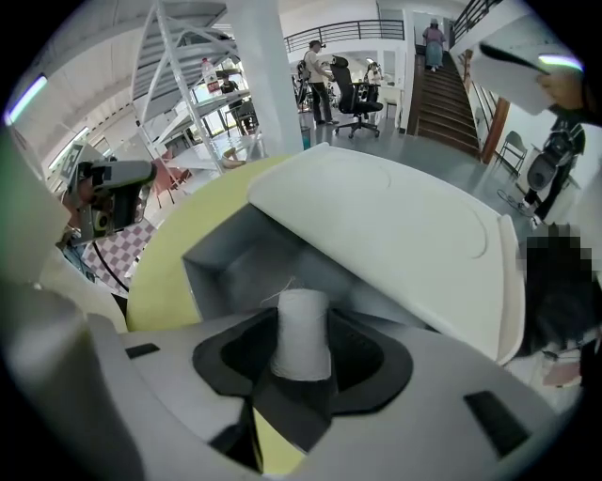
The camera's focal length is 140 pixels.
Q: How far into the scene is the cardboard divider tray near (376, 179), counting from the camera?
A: not in the image
Q: Which is closest to the camera between the lid near (395, 226) and the spot at (203, 172)?
A: the lid near (395, 226)
Q: Let me know the depth of the spot at (352, 259).
A: 8.6 cm
